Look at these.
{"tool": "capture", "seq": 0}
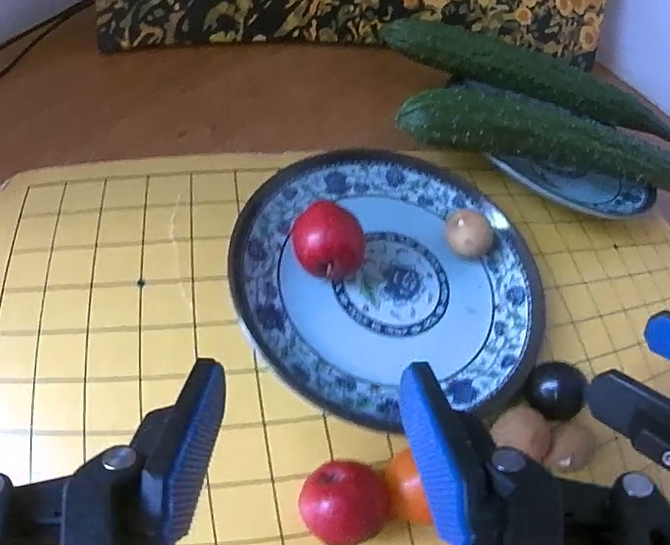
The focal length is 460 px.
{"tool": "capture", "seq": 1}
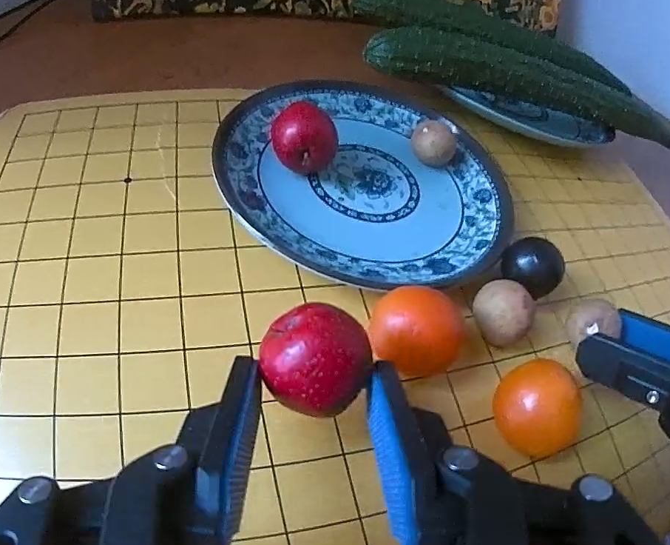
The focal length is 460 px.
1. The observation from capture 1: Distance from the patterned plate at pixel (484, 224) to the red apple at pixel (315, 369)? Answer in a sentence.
From the red apple at pixel (315, 369) to the patterned plate at pixel (484, 224) it is 13.8 cm.
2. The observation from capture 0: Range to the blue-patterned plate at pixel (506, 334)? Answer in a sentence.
The blue-patterned plate at pixel (506, 334) is at a depth of 19.9 cm.
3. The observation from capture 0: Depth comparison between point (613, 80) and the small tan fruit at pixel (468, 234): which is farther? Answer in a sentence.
Comparing point (613, 80) with the small tan fruit at pixel (468, 234), the object at greater depth is point (613, 80).
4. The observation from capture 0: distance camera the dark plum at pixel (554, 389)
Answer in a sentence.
The dark plum at pixel (554, 389) lies at roughly 16.8 cm from the camera.
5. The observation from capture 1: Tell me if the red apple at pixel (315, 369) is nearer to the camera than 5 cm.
No
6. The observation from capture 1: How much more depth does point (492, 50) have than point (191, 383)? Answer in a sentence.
Compared with point (191, 383), point (492, 50) is farther from the lens by 10.1 cm.
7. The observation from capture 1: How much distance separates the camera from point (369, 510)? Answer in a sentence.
The camera sees point (369, 510) at a depth of 13.1 cm.
